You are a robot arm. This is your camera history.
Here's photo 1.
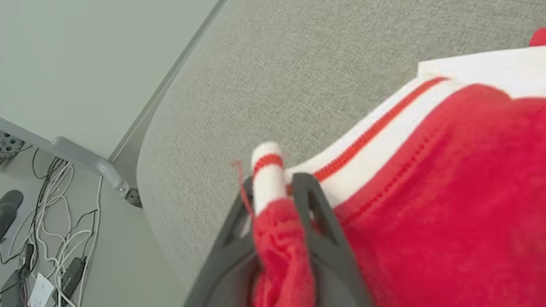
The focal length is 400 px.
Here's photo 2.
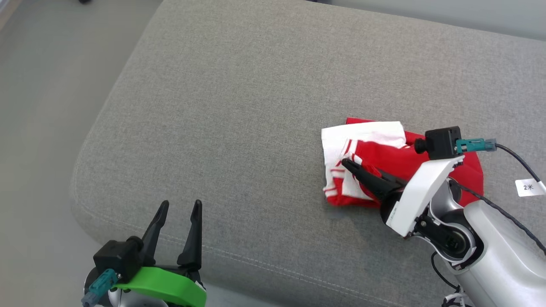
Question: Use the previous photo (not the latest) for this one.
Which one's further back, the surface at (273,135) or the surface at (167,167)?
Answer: the surface at (167,167)

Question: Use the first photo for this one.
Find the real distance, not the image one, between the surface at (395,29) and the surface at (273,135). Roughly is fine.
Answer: about 0.10m

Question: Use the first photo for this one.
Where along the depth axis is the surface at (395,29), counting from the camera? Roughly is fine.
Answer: about 0.24m

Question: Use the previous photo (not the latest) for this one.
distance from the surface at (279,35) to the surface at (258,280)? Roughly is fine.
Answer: about 0.29m

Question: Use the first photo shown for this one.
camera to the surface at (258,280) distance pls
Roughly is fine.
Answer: about 0.07m

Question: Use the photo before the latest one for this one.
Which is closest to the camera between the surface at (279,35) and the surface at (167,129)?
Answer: the surface at (279,35)

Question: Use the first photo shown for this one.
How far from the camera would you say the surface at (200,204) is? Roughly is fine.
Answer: about 0.32m

